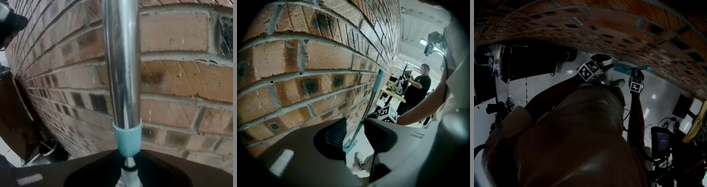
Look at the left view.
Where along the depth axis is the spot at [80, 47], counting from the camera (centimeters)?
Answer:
17.4
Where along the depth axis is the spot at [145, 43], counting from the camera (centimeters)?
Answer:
11.3
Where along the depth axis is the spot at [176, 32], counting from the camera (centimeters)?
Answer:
8.7
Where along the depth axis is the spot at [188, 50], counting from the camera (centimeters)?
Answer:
8.7
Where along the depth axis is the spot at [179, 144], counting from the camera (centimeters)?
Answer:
14.3
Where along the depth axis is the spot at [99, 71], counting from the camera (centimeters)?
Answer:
17.4
